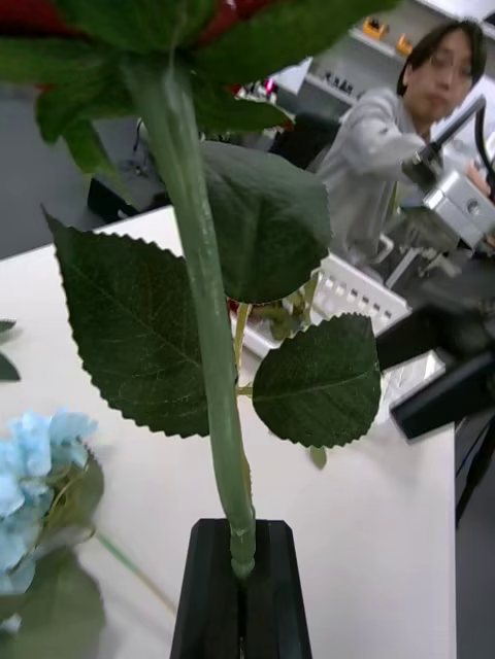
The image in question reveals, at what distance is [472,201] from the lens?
213mm

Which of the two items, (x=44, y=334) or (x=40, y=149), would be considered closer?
(x=44, y=334)

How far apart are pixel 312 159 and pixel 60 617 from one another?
136.5cm

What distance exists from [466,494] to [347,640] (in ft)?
4.26

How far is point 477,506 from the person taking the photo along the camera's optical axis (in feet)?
5.84

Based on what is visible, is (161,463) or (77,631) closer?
(77,631)

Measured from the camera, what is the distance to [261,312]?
2.123 ft

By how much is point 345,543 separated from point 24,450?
1.158 ft

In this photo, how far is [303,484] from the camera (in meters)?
0.49

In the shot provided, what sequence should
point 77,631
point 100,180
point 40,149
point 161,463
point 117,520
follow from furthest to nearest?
point 40,149, point 100,180, point 161,463, point 117,520, point 77,631

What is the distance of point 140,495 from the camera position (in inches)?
15.85

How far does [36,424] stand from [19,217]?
6.714 ft

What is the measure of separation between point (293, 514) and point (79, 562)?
228 mm

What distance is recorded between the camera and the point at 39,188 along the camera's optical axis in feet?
7.49

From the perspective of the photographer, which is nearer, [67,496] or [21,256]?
[67,496]

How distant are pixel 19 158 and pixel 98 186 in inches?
27.62

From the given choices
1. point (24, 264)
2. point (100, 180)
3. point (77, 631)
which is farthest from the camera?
point (100, 180)

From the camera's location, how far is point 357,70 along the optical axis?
4911mm

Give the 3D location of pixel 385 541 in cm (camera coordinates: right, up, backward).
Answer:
(16.7, -25.3, -47.8)

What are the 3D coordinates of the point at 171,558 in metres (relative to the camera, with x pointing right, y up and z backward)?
(-0.068, -0.212, -0.371)

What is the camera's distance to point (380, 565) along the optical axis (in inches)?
17.77

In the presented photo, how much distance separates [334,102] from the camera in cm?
485.1

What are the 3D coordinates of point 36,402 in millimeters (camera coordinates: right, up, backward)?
(-224, -78, -432)
